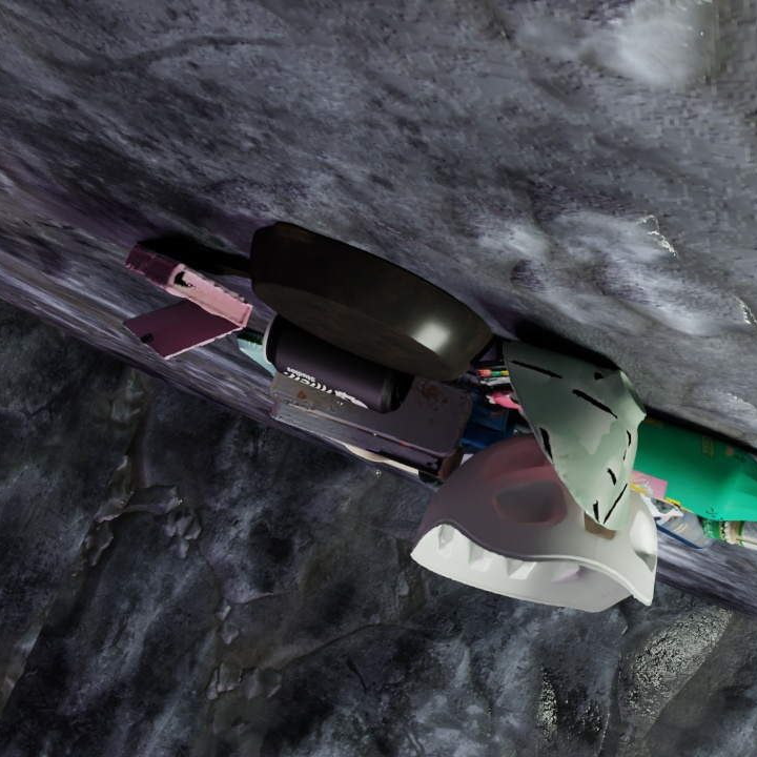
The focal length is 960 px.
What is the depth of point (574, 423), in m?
0.72
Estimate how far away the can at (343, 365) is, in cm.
98.9
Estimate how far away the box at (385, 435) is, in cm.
105.8
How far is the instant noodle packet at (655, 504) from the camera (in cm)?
112.0
